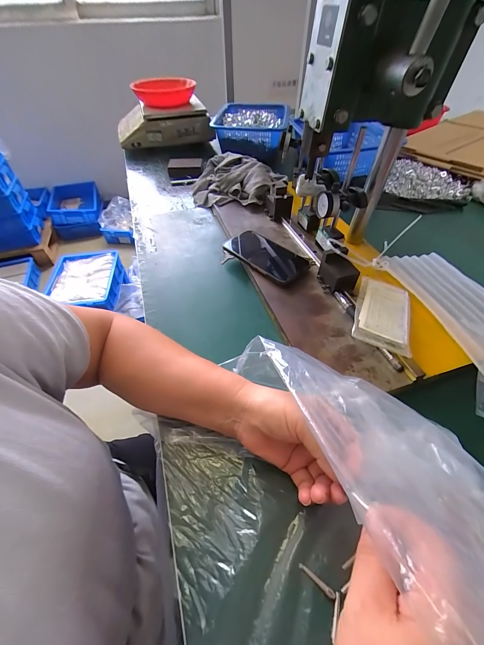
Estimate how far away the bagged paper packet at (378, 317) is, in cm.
39.3
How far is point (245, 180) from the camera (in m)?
0.653
